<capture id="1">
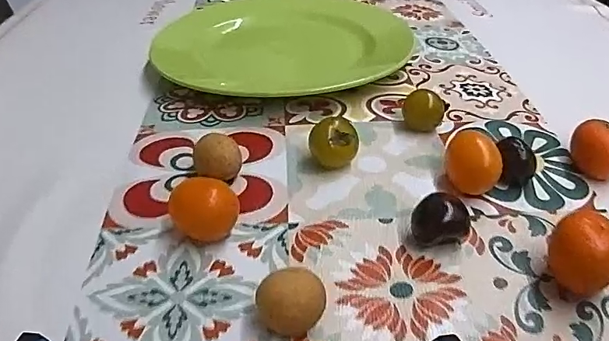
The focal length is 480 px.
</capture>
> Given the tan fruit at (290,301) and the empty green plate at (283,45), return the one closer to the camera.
The tan fruit
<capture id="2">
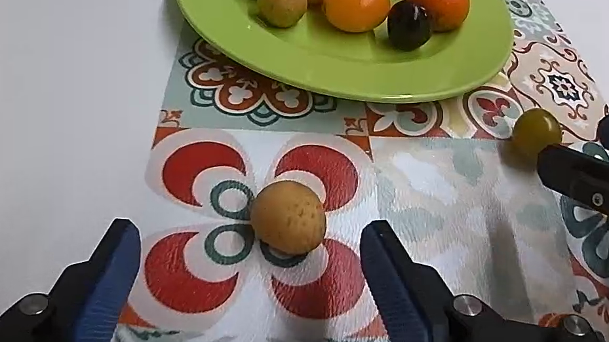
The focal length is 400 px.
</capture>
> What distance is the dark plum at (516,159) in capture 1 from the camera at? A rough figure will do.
About 23 cm
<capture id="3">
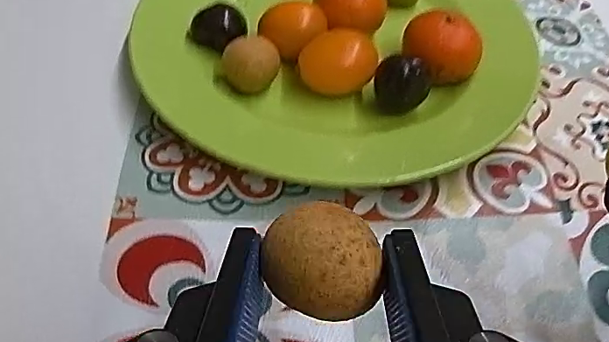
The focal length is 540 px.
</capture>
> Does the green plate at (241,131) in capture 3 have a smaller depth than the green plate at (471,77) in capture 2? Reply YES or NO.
NO
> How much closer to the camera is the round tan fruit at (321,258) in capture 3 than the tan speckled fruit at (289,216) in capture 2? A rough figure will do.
3 cm
